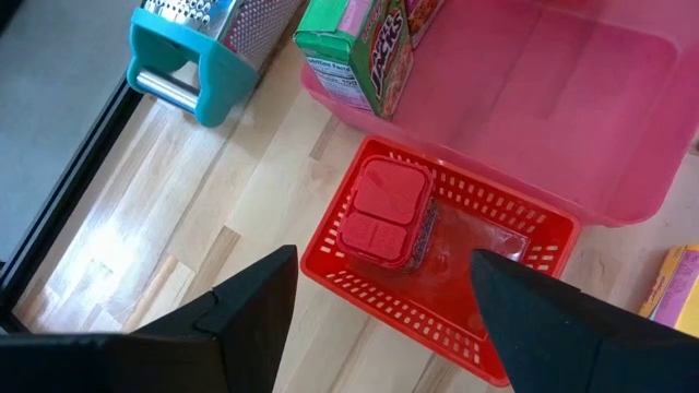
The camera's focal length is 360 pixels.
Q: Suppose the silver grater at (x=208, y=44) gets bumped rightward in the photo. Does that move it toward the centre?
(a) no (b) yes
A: b
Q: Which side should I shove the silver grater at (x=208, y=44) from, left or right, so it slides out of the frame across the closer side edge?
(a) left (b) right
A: b
